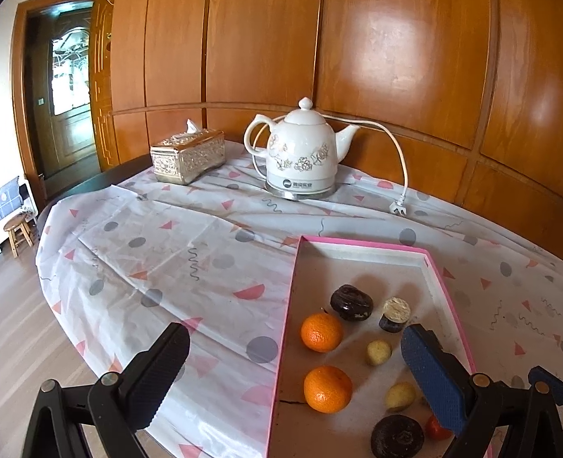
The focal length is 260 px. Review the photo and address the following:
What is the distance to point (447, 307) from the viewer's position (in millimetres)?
241

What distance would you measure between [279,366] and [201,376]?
7.8cm

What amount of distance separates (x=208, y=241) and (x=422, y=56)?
0.550m

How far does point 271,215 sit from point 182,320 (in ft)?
0.773

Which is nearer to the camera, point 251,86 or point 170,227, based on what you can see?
point 170,227

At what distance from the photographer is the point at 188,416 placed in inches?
6.54

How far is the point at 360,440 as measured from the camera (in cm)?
14.5

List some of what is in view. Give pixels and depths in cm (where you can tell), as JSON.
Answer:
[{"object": "tissue box", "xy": [187, 160], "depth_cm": 54.8}, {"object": "white kettle", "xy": [301, 156], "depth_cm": 45.7}, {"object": "pink-rimmed tray", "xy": [287, 334]}]

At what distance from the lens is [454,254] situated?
1.196 ft

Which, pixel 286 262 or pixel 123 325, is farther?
pixel 286 262

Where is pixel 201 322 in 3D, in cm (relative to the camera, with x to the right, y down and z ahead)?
(-8.7, 9.8, 24.9)

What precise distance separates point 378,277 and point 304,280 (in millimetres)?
99

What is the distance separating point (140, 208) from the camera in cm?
46.9

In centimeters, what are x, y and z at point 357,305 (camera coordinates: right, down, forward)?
(7.5, 7.4, 23.5)

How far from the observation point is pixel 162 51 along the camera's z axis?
695 millimetres

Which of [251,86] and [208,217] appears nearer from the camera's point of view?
[208,217]

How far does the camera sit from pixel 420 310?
0.264 meters

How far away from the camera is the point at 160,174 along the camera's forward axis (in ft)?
1.888
